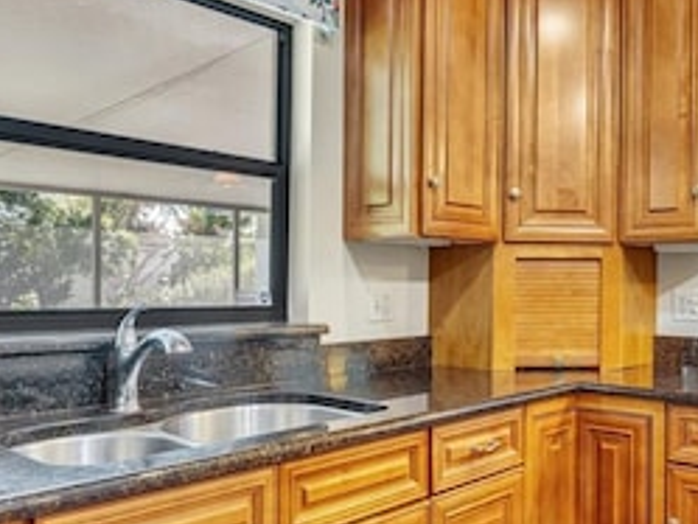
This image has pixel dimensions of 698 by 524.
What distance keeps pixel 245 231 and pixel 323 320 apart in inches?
14.4

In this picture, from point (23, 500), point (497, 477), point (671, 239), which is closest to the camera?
point (23, 500)

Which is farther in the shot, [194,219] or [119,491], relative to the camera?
[194,219]

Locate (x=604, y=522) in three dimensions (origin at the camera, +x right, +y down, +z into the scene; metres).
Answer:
(0.76, 0.77, 2.09)

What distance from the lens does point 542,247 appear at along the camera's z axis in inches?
97.9

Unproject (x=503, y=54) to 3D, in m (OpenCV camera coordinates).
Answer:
(0.52, -0.68, 2.44)

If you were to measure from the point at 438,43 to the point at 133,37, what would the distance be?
2.83ft

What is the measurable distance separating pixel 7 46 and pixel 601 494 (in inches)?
77.5

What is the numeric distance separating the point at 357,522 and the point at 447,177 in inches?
44.1

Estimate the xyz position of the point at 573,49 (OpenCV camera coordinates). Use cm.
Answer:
(76, -71, 246)

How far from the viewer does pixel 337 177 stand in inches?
96.1

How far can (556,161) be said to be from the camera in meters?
2.45

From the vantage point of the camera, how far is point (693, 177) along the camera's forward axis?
7.40 ft

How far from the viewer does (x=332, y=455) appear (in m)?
1.51

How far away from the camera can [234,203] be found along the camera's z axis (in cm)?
239

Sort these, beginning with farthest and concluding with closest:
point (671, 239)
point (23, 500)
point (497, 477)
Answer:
1. point (671, 239)
2. point (497, 477)
3. point (23, 500)

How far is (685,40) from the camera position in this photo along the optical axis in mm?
2298

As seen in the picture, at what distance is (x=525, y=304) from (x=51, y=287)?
1428 mm

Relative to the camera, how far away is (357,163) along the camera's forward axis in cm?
241

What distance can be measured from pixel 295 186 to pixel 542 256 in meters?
0.85

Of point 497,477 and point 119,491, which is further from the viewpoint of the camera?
point 497,477

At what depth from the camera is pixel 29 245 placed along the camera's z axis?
2.03m

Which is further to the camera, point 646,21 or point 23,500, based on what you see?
point 646,21
